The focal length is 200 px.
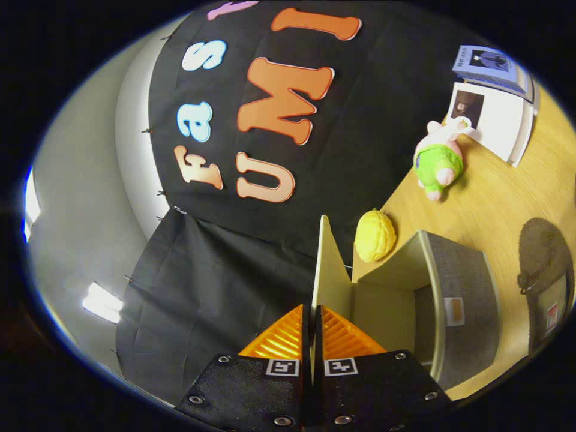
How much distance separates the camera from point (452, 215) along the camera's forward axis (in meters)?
0.317

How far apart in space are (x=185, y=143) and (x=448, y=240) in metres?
1.069

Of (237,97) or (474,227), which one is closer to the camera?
(474,227)

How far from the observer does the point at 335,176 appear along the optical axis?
75.3cm

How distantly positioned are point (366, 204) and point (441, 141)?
1.811 ft

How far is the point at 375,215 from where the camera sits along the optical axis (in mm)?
560

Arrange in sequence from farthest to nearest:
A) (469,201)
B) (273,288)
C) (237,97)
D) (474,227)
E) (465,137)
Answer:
(273,288), (237,97), (465,137), (469,201), (474,227)

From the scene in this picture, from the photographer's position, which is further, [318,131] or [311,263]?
[311,263]

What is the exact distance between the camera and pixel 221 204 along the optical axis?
1.114 m

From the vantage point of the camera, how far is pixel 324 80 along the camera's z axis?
0.468m

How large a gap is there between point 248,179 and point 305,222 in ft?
1.258

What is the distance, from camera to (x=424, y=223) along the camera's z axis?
42.3 cm

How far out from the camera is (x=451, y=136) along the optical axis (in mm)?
241

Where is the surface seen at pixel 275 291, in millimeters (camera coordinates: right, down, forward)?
(-76, 467, 998)

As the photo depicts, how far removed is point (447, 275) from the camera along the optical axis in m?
0.155

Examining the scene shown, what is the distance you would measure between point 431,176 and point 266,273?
38.43 inches

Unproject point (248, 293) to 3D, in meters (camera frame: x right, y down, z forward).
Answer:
(-0.226, 0.474, 0.971)

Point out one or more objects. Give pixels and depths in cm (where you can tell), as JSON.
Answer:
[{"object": "yellow bumpy toy", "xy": [374, 236], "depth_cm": 52.9}, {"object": "blue book", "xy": [492, 66]}, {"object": "wooden desk", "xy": [498, 198]}, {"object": "white book", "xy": [492, 123]}, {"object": "storage box", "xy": [450, 300], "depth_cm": 13.0}]
